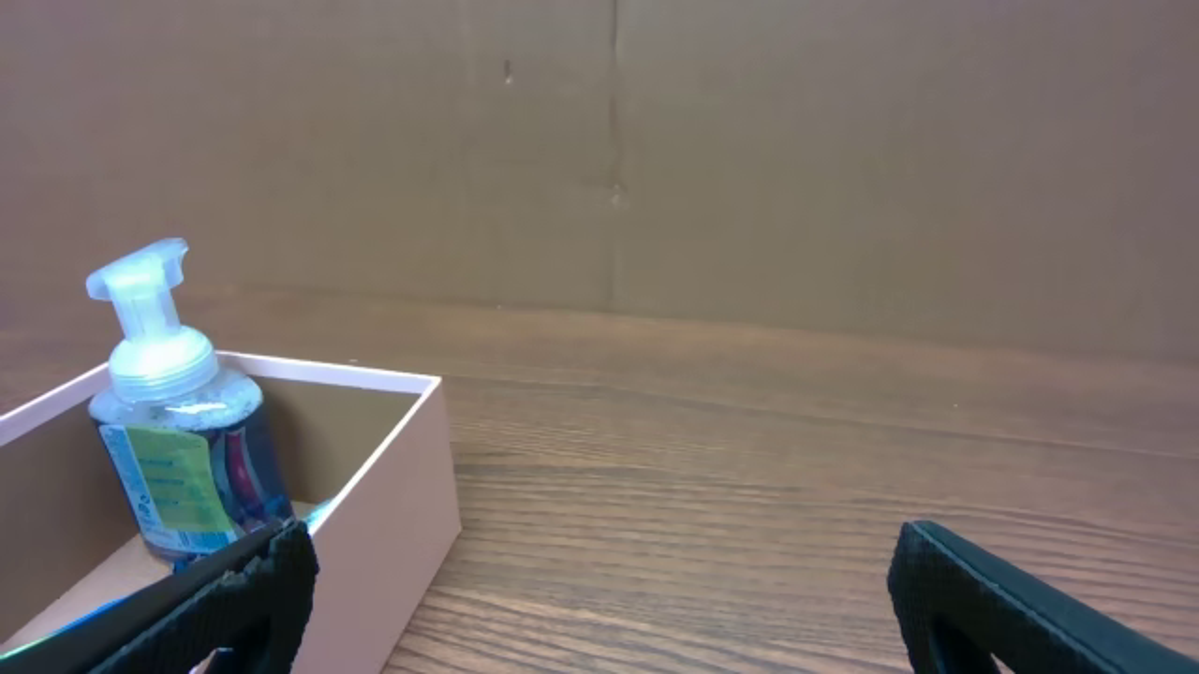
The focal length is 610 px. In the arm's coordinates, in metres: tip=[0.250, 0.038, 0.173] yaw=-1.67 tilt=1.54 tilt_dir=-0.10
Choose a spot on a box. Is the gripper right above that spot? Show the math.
Box: pixel (360, 427)
Going straight down, the gripper lands: below the picture
Offset right in the picture ≈ -0.130 m
Offset up in the picture ≈ 0.209 m
Picture right, in the arm's axes = (cos(yaw), sin(yaw)) = (cos(-1.67), sin(-1.67)) = (-0.099, -0.995)
Picture up, in the arm's axes = (-sin(yaw), cos(yaw)) = (0.995, -0.099)
Move = offset right × picture right + offset up × picture up = -0.130 × (-0.099, -0.995) + 0.209 × (0.995, -0.099) = (0.221, 0.109) m
Target = tip + move = (0.250, 0.038) + (0.221, 0.109) = (0.471, 0.147) m
Length of the move = √(0.221² + 0.109²) = 0.246 m
Lined up (within 0.02 m)? 0.246 ≥ 0.02, so no
